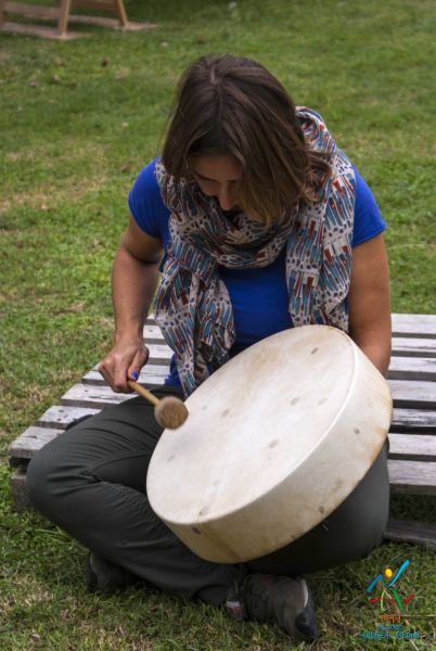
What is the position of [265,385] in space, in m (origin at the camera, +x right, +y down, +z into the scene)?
(0.10, 0.13, 2.24)

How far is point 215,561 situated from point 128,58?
7.49 metres

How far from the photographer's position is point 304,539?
2203mm

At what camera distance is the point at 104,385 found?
315cm

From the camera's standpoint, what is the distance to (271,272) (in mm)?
2402

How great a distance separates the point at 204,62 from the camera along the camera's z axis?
2.12 m

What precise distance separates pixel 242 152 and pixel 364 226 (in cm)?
43

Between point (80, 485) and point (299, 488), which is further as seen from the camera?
point (80, 485)

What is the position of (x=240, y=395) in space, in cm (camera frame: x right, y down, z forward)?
(5, 16, 226)

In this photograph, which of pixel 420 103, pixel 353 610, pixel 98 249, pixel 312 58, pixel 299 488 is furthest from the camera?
pixel 312 58

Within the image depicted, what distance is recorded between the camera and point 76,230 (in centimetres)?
523

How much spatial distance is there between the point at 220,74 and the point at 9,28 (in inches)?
346

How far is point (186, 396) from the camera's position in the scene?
101 inches

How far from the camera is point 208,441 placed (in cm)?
218

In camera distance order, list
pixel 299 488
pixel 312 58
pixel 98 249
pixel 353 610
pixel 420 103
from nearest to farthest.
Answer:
1. pixel 299 488
2. pixel 353 610
3. pixel 98 249
4. pixel 420 103
5. pixel 312 58

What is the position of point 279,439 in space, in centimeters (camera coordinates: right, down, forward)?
(12, 23, 201)

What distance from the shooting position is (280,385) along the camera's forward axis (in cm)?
221

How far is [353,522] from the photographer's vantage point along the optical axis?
2.20m

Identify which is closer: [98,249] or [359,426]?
[359,426]

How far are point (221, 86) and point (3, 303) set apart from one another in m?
2.52

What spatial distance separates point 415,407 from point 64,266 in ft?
7.68

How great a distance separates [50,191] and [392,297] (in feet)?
7.95

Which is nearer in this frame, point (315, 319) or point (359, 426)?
point (359, 426)
